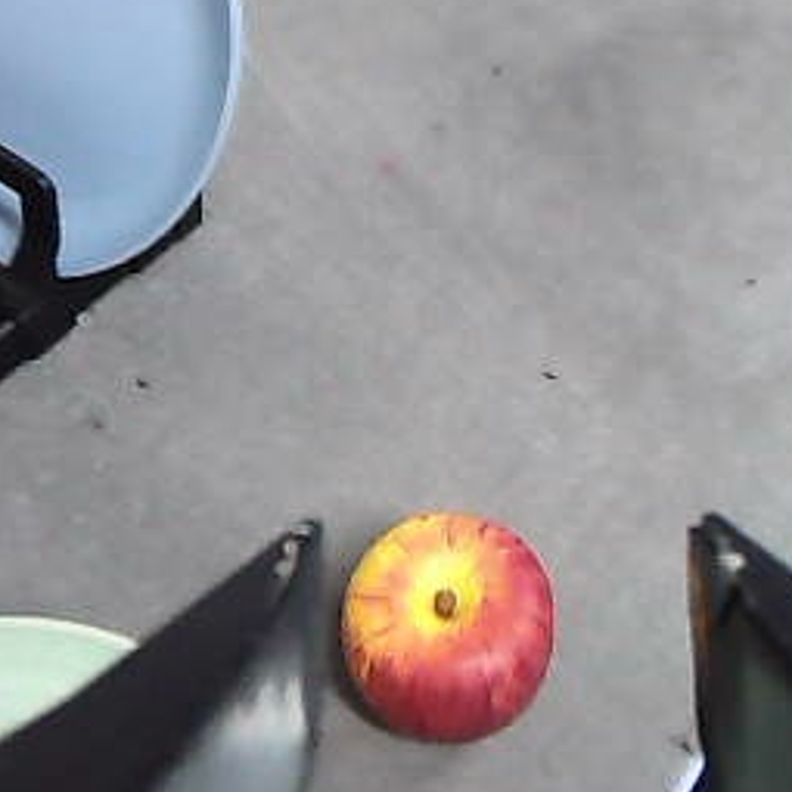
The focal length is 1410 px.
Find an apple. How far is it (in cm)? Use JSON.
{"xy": [448, 607], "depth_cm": 45.2}
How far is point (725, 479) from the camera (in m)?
0.573
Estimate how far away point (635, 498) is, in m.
0.561
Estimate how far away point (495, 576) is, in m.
0.460
